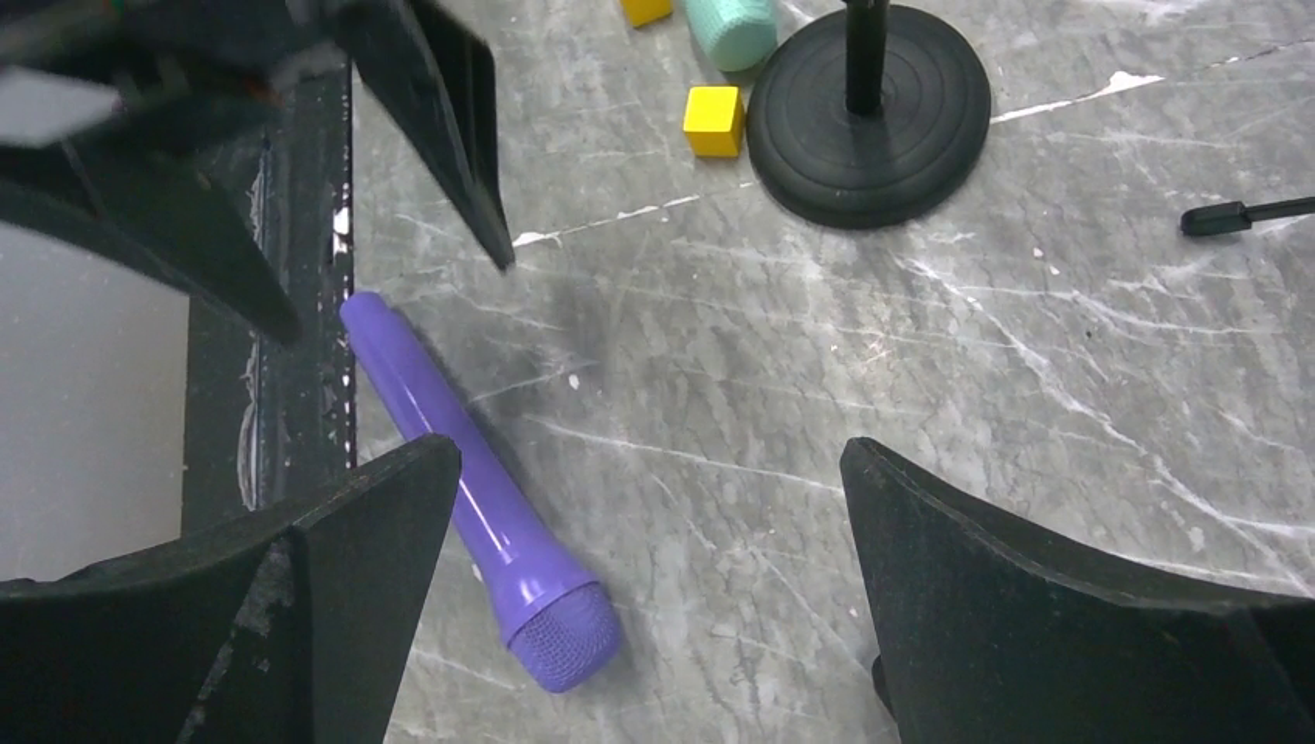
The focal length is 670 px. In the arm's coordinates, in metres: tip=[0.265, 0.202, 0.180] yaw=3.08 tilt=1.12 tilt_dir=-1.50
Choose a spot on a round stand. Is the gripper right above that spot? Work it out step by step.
Round stand: pixel (869, 112)
Going straight down, the gripper lands at: (757, 494)
Error right in the picture ≈ 0.061 m
Error up in the picture ≈ 0.176 m
Picture right, in the arm's axes = (cos(yaw), sin(yaw)) = (cos(3.08), sin(3.08)) = (-0.998, 0.062)
Picture up, in the arm's axes = (-sin(yaw), cos(yaw)) = (-0.062, -0.998)
Move = error right · picture right + error up · picture up = 0.061 · (-0.998, 0.062) + 0.176 · (-0.062, -0.998) = (-0.072, -0.172) m
New position = tip + move = (0.265, 0.202) + (-0.072, -0.172) = (0.193, 0.030) m
Length of the move = √((-0.072)² + (-0.172)²) = 0.186 m
Lined up (within 0.02 m)? 0.186 ≥ 0.02, so no
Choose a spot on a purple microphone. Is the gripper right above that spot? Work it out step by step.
Purple microphone: pixel (554, 613)
Going straight down, the gripper lands at: (757, 494)
Error right in the picture ≈ -0.080 m
Error up in the picture ≈ -0.050 m
Picture right, in the arm's axes = (cos(yaw), sin(yaw)) = (cos(3.08), sin(3.08)) = (-0.998, 0.062)
Picture up, in the arm's axes = (-sin(yaw), cos(yaw)) = (-0.062, -0.998)
Move = error right · picture right + error up · picture up = -0.080 · (-0.998, 0.062) + (-0.050) · (-0.062, -0.998) = (0.083, 0.045) m
New position = tip + move = (0.265, 0.202) + (0.083, 0.045) = (0.348, 0.247) m
Length of the move = √(0.083² + 0.045²) = 0.094 m
Lined up (within 0.02 m)? 0.094 ≥ 0.02, so no
